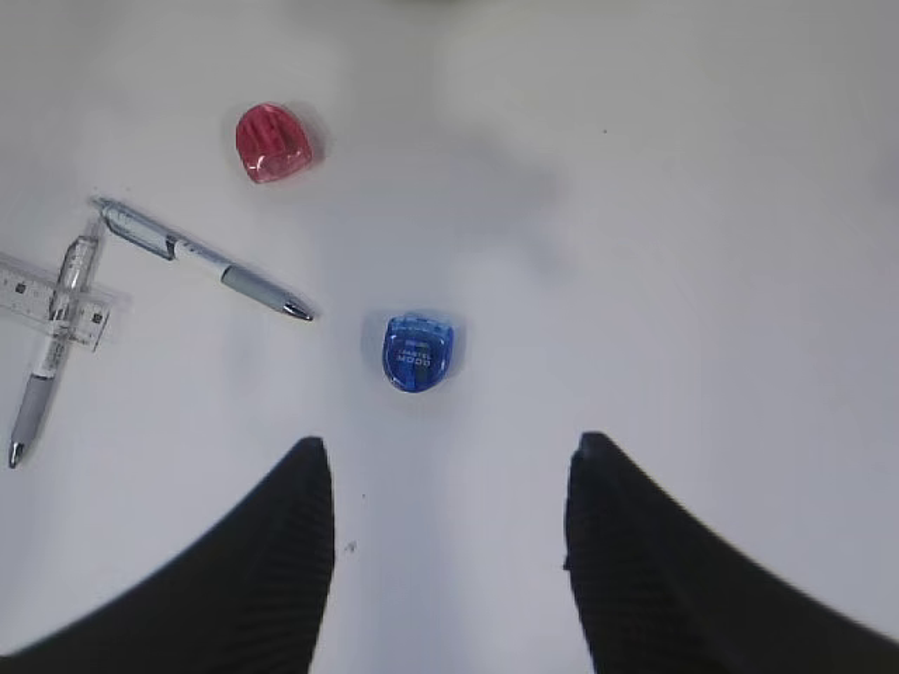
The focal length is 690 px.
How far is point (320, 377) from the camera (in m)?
0.394
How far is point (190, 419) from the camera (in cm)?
39.9
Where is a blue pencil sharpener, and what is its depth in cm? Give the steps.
Location: (413, 351)
Opposite edges: (383, 348), (452, 358)
Apparent size = √((452 − 383)² + (358 − 348)²) = 70 px
Physical size ≈ 3.8 cm
Distance from the camera = focal length × physical size / apparent size = 690 × 3.8 / 70 = 37.5 cm
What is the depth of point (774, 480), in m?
0.369
